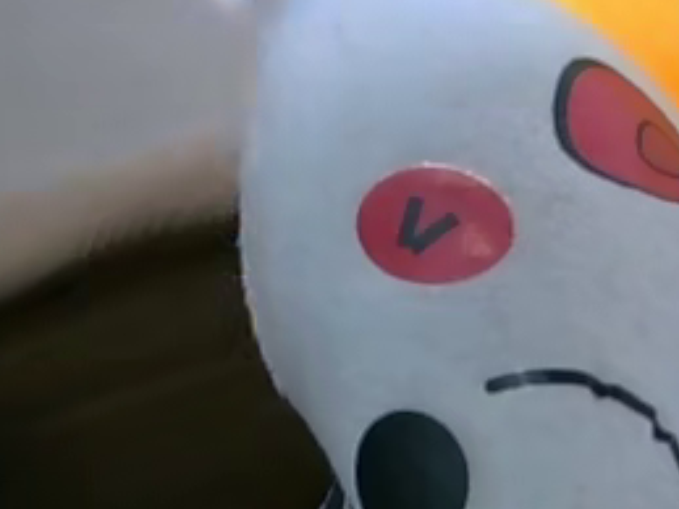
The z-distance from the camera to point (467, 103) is 74 mm.
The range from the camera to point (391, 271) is 71 mm.
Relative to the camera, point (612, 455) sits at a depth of 61 mm.
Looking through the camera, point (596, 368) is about 64 mm away.
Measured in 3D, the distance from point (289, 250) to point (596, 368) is 25 mm.
